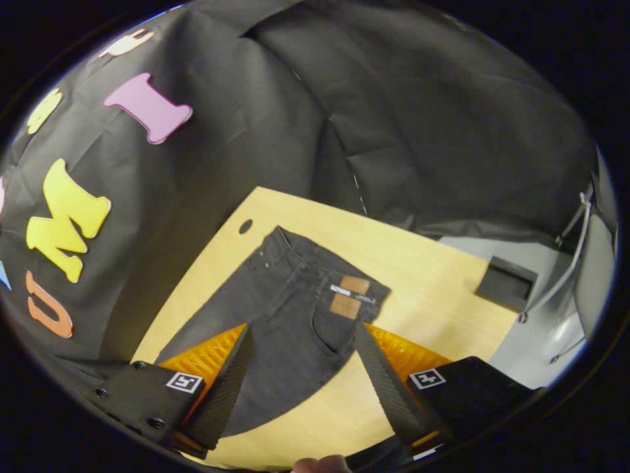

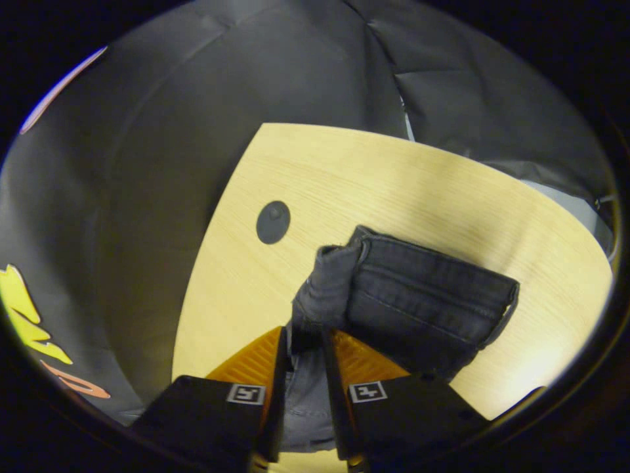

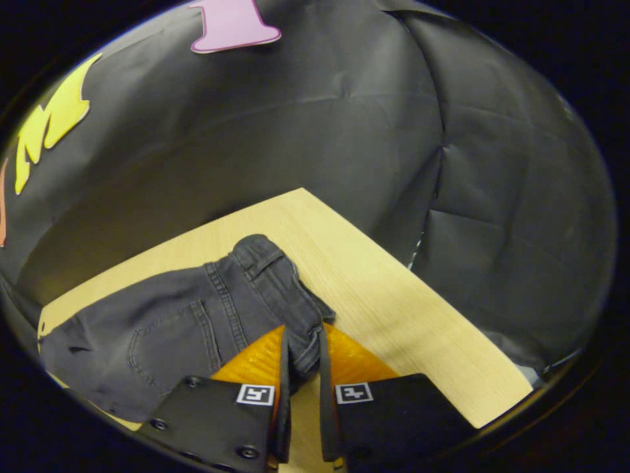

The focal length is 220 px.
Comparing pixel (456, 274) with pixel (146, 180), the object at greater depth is pixel (456, 274).
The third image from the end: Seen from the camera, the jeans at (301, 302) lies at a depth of 36.2 cm.
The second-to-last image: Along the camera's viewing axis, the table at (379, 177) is 18.5 cm out.
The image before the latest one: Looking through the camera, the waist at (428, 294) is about 12.0 cm away.
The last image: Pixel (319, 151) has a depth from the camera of 35.0 cm.
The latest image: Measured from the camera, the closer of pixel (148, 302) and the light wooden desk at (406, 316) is the light wooden desk at (406, 316).
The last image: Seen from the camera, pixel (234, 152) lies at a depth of 30.1 cm.
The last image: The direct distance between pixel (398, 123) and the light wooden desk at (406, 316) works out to 40.8 cm.
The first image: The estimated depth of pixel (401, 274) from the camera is 29.3 cm.
